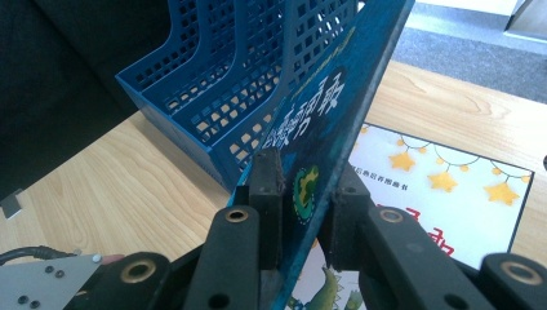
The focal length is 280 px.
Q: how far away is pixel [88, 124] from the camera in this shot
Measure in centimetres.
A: 111.5 cm
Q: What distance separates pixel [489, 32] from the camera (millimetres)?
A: 1420 mm
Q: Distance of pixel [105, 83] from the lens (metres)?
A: 1.099 m
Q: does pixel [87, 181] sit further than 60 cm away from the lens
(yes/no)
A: no
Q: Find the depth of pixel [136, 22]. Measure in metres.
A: 1.079 m
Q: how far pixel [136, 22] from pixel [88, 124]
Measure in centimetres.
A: 44.5 cm
